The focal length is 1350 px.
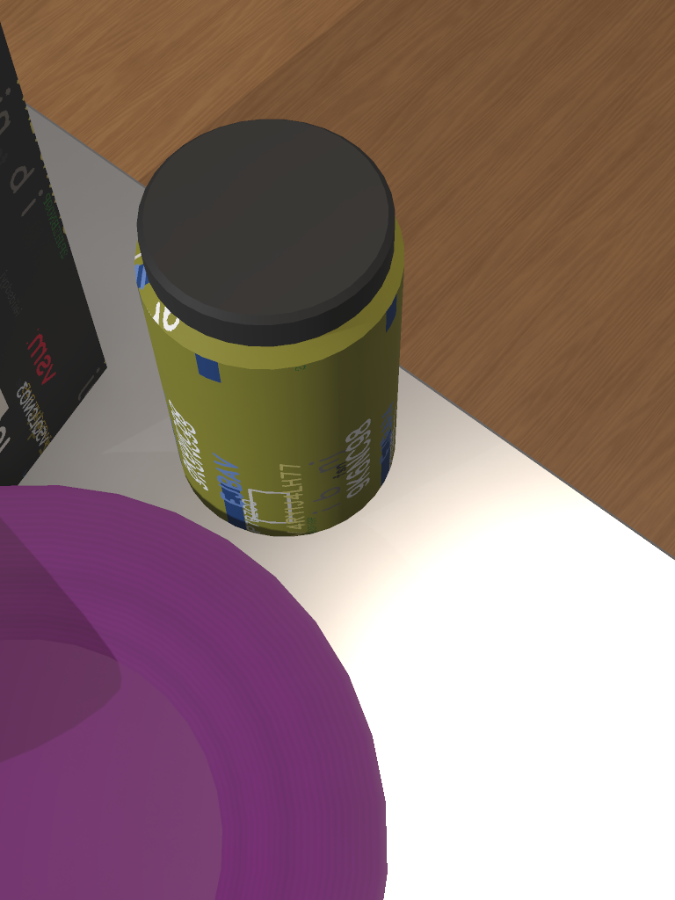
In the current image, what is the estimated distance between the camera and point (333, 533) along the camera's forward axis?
49.8 cm

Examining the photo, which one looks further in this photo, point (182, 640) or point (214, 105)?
point (214, 105)

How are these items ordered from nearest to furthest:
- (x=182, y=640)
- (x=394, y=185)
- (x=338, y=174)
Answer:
1. (x=338, y=174)
2. (x=182, y=640)
3. (x=394, y=185)

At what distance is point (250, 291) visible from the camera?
1.240ft

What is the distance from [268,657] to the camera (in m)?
0.461

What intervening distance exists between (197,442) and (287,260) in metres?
0.090

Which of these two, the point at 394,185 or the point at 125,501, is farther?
the point at 394,185

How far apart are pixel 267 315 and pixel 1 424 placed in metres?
0.145

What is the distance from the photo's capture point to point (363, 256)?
0.383 meters

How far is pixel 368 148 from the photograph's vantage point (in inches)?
58.57

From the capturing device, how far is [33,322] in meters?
0.464

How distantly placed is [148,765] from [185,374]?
13.7 cm

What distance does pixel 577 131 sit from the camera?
4.905 ft

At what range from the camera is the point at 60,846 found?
441 mm

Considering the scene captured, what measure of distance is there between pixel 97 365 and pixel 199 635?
0.121m

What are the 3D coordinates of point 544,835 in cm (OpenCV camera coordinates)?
(6.8, 12.7, 44.5)

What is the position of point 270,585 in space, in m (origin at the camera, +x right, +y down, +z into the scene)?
(-0.023, 0.047, 0.468)

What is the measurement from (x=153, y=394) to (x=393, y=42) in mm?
1137

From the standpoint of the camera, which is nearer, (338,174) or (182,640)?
(338,174)

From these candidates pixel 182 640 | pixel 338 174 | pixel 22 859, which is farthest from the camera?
pixel 182 640

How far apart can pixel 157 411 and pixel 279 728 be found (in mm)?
140

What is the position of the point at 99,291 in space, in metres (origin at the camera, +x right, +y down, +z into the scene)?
(-0.097, -0.065, 0.551)

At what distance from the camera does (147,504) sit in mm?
484
